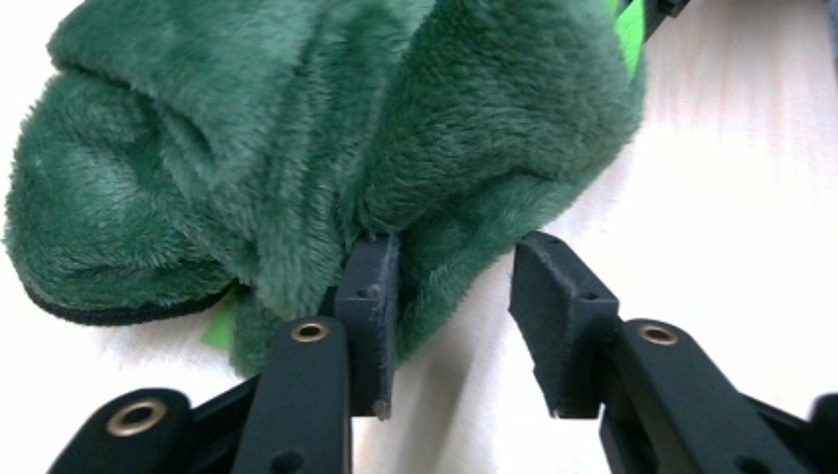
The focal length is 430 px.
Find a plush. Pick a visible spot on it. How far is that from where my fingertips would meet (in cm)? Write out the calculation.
Where the fingertips would meet: pixel (455, 265), depth ≈ 11.4 cm
Plush: pixel (327, 149), depth ≈ 9.3 cm
Forward = object depth - fingertip depth = 9.3 - 11.4 = -2.1 cm
Right of the fingertips ≈ -2.9 cm
Down from the fingertips ≈ -2.6 cm
Total distance = √(forward² + right² + down²) = √((-2.1)² + (-2.9)² + (-2.6)²) = 4.4 cm
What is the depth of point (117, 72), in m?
0.105
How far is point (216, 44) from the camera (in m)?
0.105
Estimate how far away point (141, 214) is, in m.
0.112
